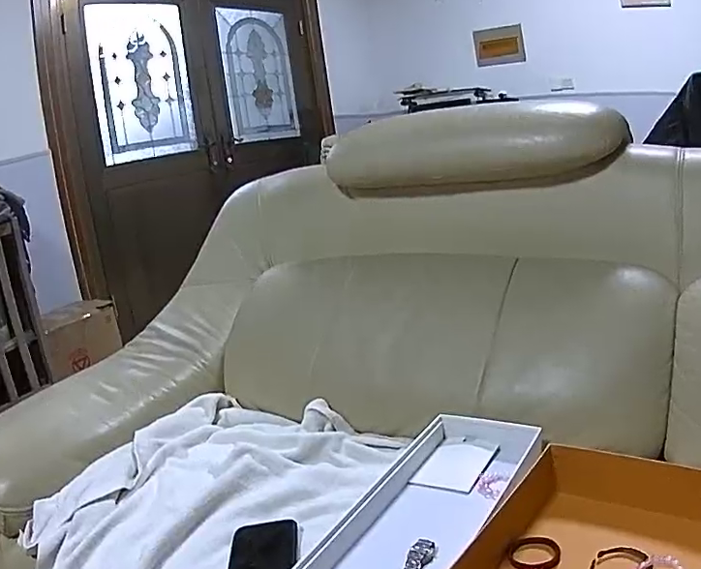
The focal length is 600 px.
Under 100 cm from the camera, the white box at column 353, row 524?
yep
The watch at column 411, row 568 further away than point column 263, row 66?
nope
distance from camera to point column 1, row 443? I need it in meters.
0.802 m
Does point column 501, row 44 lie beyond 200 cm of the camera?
yep
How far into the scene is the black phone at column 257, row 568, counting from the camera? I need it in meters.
0.551 m
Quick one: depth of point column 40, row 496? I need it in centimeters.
73.4 cm
